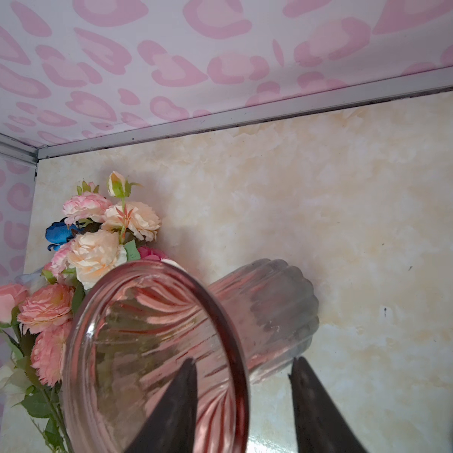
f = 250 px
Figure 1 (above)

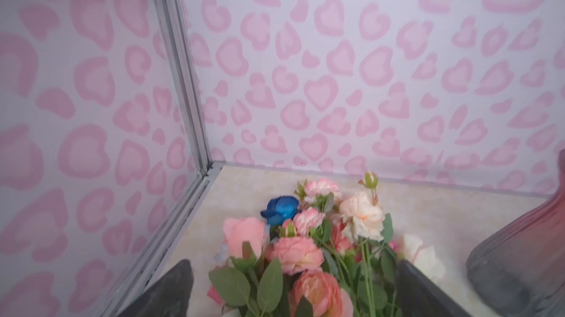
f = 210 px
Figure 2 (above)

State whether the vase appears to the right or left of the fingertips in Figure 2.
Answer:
right
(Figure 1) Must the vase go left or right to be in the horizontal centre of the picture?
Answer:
right
